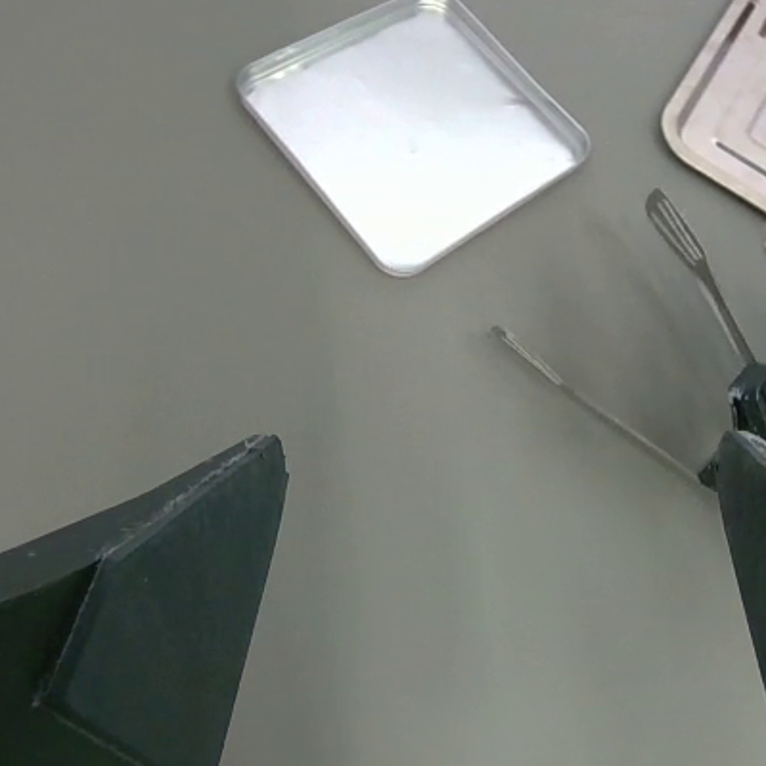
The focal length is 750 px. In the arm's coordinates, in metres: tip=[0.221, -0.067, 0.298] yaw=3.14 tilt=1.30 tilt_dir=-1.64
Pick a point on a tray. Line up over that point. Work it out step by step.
Tray: pixel (401, 110)
Going straight down, the gripper lands at: (390, 603)
Gap right in the picture ≈ -0.014 m
Gap up in the picture ≈ 0.328 m
Picture right, in the arm's axes = (cos(yaw), sin(yaw)) = (cos(3.14), sin(3.14)) = (-1.000, 0.002)
Picture up, in the arm's axes = (-sin(yaw), cos(yaw)) = (-0.002, -1.000)
Move = gap right × picture right + gap up × picture up = -0.014 × (-1.000, 0.002) + 0.328 × (-0.002, -1.000) = (0.013, -0.328) m
New position = tip + move = (0.221, -0.067) + (0.013, -0.328) = (0.234, -0.395) m
Distance to move = √(0.013² + (-0.328)²) = 0.328 m
Lined up before the move (within 0.02 m)? 0.328 ≥ 0.02, so no
